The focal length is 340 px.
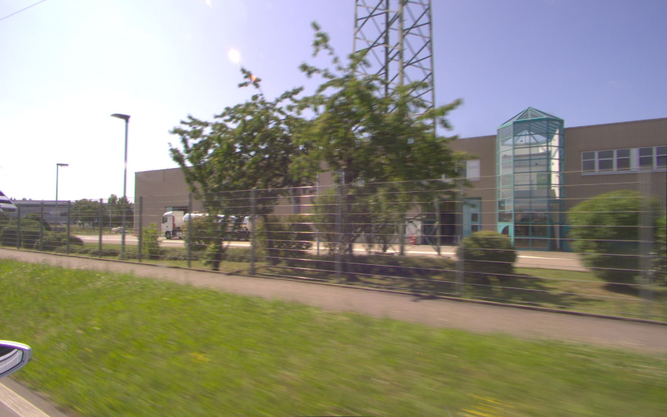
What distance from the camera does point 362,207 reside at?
500 inches

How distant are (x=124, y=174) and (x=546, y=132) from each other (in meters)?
30.0

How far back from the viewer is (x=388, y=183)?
9443mm

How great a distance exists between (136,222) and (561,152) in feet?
108

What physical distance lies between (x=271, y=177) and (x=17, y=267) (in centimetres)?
724

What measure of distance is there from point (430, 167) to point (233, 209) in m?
5.72

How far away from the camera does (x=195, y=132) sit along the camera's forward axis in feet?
34.0

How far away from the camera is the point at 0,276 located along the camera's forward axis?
8.14 meters

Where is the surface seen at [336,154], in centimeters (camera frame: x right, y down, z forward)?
(6, -170, 991)

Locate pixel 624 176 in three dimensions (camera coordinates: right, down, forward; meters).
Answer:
(23.74, -3.05, 27.89)

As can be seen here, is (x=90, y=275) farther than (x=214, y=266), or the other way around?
(x=214, y=266)

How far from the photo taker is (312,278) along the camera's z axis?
9969 mm

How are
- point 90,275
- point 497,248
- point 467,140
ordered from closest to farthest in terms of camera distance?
1. point 90,275
2. point 497,248
3. point 467,140

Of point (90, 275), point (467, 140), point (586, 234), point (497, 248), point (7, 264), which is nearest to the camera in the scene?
point (586, 234)

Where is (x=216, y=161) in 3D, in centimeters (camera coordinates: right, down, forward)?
(-331, -146, 963)

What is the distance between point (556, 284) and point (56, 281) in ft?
36.4

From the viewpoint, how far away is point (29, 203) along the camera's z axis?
1592 cm

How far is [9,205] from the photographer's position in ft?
56.3

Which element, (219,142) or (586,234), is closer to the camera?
(586,234)

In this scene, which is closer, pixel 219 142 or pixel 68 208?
pixel 219 142

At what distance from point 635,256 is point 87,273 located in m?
11.7

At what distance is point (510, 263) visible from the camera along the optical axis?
8.73 meters

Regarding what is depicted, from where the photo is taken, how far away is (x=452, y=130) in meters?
6.96
